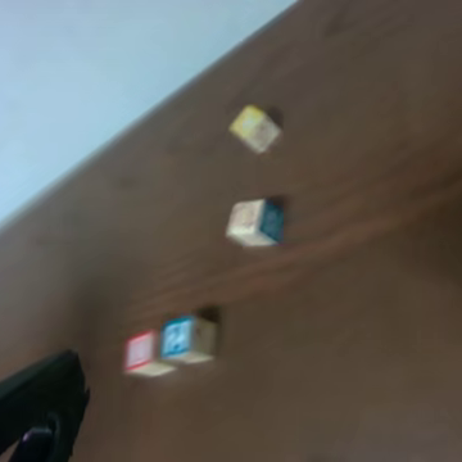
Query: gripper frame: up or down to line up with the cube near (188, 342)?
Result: down
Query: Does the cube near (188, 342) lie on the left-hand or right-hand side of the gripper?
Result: left
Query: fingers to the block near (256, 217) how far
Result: 9.8 inches
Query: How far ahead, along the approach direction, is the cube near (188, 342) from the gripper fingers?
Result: 7.4 inches
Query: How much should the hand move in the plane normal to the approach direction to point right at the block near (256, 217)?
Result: left by 0.8 inches, down by 2.4 inches
